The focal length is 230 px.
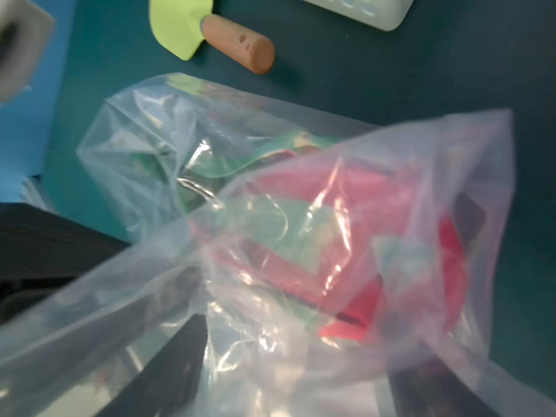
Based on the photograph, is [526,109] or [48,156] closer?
[526,109]

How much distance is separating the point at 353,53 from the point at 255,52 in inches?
2.69

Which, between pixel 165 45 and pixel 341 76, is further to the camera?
pixel 165 45

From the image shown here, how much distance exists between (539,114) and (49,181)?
61.9cm

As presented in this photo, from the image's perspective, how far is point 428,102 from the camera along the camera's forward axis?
138mm

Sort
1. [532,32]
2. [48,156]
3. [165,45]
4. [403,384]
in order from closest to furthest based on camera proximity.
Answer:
[403,384] → [532,32] → [165,45] → [48,156]

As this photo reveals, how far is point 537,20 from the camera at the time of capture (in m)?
0.113

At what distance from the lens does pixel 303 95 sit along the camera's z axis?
0.175 metres

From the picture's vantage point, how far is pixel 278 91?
18.5cm

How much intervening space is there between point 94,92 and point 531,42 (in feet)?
1.450

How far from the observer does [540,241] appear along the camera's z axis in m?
0.121

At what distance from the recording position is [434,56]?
0.442 feet

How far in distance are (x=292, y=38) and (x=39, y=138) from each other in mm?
497

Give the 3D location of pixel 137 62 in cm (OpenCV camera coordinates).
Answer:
(-16.3, -15.9, 27.1)

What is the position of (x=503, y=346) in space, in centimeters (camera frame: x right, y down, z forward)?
(13.1, 7.5, 13.4)

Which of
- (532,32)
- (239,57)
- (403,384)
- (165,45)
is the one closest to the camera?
(403,384)

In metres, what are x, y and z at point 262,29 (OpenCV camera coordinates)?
(-0.012, -0.137, 0.188)

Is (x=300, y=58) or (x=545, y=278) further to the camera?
(x=300, y=58)

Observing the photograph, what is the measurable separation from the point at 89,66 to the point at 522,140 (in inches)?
18.35

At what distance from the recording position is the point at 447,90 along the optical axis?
133 mm

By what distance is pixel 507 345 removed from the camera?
13.3 cm

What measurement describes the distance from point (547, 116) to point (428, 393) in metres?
0.144

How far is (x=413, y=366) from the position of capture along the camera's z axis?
7.4 centimetres
